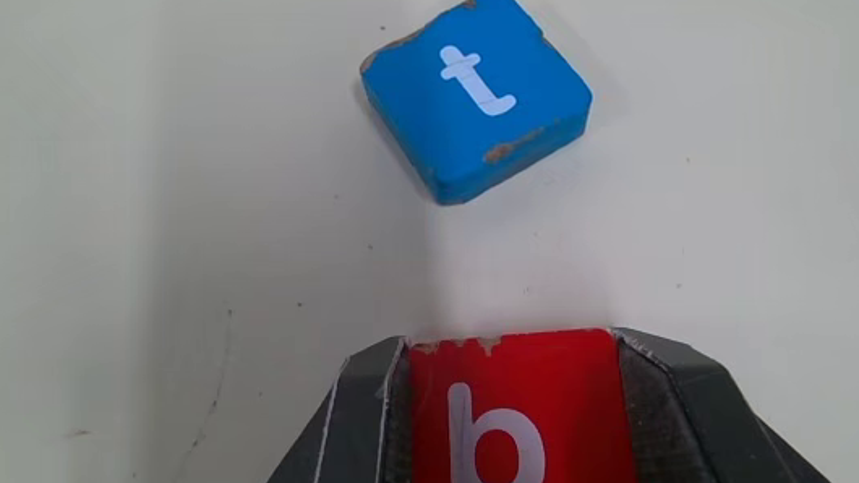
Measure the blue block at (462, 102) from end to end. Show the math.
True size ≈ 3.4 cm
Edge pixels: (399, 141), (552, 48)
Apparent size = √((552 − 399)² + (141 − 48)²) = 179 px
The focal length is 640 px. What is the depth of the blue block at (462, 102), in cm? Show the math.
Depth = focal length × true size / apparent size = 640 × 3.4 / 179 = 12.2 cm
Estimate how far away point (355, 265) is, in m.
0.122
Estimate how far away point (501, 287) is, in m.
0.117
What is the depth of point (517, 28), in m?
0.122
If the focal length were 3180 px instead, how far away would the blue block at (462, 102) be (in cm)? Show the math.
Depth = focal length × true size / apparent size = 3180 × 3.4 / 179 = 60.4 cm
